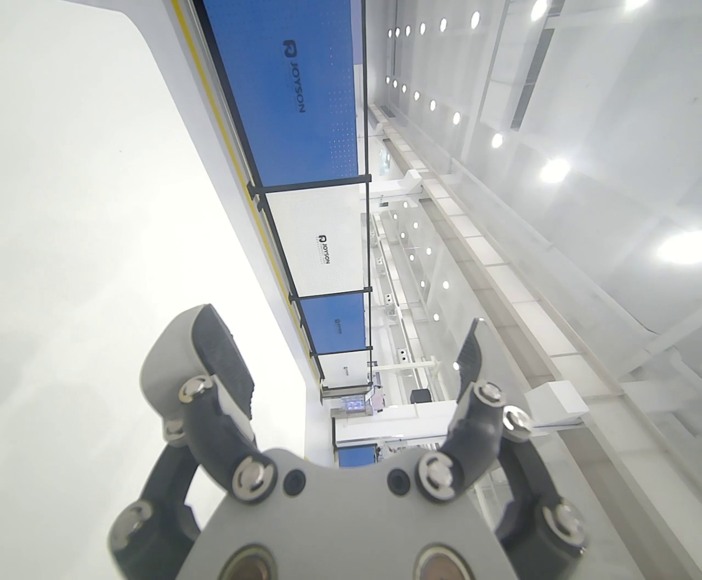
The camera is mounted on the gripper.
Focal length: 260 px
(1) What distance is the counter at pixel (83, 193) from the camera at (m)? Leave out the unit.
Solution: 0.19
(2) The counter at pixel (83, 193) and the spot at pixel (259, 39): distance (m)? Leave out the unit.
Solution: 2.08
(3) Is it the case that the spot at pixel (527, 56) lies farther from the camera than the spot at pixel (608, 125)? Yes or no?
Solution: Yes
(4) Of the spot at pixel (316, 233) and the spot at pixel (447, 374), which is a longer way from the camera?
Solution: spot at pixel (447, 374)
